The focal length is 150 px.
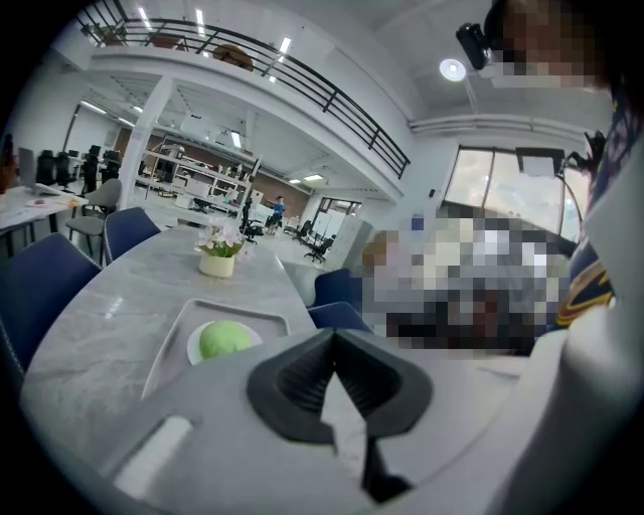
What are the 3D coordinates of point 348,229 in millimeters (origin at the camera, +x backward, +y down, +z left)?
(-4538, -806, -619)

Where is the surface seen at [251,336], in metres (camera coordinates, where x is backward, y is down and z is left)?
(-0.306, 0.186, 0.179)

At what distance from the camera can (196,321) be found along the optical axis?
0.269 metres

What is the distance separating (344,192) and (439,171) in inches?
124.05

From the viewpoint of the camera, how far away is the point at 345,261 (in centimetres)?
438.4

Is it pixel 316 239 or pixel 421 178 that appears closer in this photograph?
pixel 421 178

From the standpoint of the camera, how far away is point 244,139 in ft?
10.340

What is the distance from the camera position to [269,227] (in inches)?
200.05

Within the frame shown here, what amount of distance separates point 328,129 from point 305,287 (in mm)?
2902

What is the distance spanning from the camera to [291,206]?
18.789 feet

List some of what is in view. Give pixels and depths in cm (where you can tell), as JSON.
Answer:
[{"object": "vegetable", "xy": [226, 339], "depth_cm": 21.5}, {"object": "dish", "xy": [196, 349]}]

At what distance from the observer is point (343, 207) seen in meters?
5.450

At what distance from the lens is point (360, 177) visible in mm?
3299

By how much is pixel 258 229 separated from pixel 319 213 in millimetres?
2701

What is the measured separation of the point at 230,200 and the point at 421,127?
501.7 cm

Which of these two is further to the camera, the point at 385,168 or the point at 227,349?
the point at 385,168

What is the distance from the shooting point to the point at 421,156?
3.393 meters

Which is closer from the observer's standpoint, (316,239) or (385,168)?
(385,168)
